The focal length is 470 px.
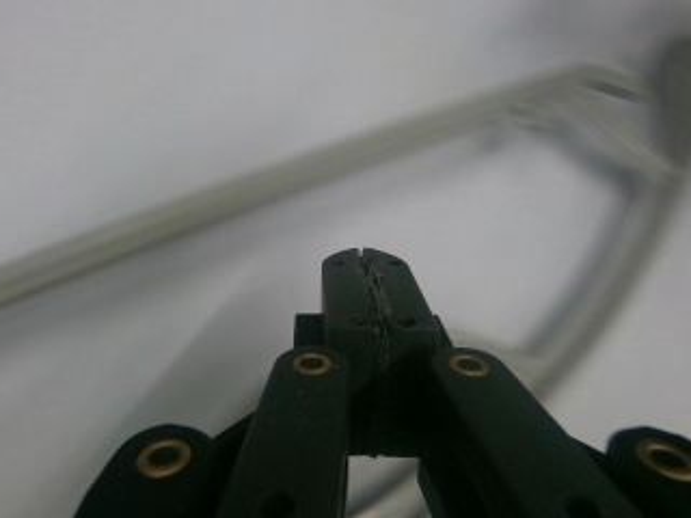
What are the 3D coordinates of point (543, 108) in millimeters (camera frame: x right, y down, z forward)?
(84, -64, 204)

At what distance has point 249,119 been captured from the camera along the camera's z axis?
0.17 metres

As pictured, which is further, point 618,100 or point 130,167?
point 618,100

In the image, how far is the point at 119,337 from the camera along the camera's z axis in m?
0.13

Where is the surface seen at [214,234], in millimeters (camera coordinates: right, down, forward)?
(-42, -8, 148)

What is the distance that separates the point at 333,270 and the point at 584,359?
0.10 metres

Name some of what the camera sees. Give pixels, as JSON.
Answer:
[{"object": "blurred hanger", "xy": [186, 203]}]

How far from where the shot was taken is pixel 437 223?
16.8 cm

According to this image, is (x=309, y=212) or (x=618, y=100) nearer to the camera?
(x=309, y=212)

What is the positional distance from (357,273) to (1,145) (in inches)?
5.11

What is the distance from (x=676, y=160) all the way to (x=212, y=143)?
0.19 m

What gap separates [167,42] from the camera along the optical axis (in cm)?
17.9

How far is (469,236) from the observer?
0.17 meters

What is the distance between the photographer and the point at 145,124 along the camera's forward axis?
161mm

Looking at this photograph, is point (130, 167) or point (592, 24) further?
point (592, 24)

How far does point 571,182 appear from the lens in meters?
0.19

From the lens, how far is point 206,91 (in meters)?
0.17

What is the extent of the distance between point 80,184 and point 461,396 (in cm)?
13.6
